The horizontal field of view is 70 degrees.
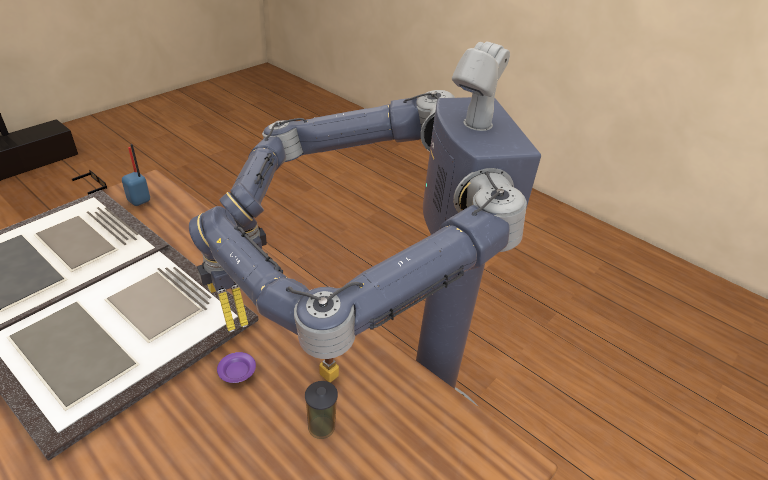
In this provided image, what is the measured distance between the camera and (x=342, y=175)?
3.616 meters

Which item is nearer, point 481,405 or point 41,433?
point 41,433

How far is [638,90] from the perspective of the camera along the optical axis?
115.21 inches

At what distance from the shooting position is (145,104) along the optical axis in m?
4.209

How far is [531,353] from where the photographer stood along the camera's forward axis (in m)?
2.545

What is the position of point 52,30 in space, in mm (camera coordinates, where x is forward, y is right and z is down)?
(3588, -2160, -1365)

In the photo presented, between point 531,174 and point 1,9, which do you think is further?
point 1,9

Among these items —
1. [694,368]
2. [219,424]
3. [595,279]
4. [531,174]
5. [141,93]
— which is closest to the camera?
[531,174]

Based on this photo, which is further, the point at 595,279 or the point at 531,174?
the point at 595,279

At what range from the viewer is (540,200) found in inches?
139.44

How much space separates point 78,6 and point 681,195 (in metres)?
3.921

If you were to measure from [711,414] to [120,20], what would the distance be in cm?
426.2

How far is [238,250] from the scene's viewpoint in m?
1.054

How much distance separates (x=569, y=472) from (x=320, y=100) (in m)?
3.341

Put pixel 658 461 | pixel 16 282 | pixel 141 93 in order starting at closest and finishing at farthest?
pixel 16 282
pixel 658 461
pixel 141 93

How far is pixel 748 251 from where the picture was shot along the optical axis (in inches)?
114.40

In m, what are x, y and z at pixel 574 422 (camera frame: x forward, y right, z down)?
(2.273, 0.787, 0.754)

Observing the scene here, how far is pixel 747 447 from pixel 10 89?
14.758ft

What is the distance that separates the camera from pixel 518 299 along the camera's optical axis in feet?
9.244

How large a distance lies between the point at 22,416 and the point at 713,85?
10.009ft

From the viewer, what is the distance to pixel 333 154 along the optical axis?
12.523ft

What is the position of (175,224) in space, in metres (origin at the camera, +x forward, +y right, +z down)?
(1.932, -0.732, -0.054)

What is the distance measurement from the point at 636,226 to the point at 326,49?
268.9 cm
